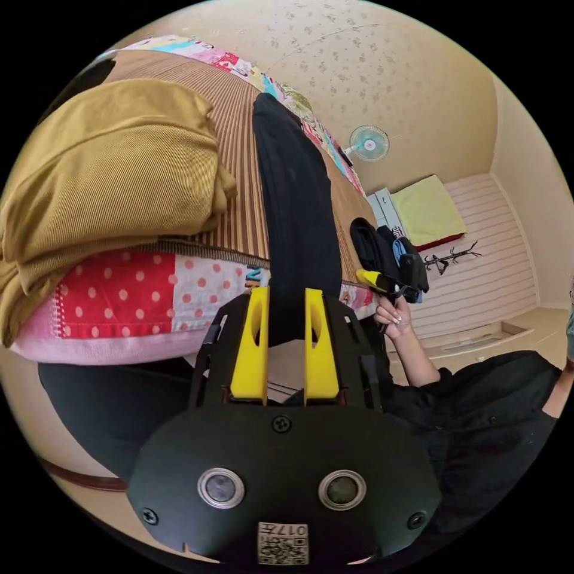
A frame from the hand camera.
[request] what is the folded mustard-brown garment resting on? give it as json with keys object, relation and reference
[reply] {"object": "folded mustard-brown garment", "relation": "on", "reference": "brown striped mat"}
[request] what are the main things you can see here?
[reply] folded clothes, a striped mat, a fan, a gripper, a person's arm
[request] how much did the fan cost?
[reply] can't tell from the photo
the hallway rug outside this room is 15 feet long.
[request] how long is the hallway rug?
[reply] the hallway rug is 15 feet long.
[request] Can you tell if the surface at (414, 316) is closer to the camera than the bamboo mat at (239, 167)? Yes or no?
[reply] No
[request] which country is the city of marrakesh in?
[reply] morocco
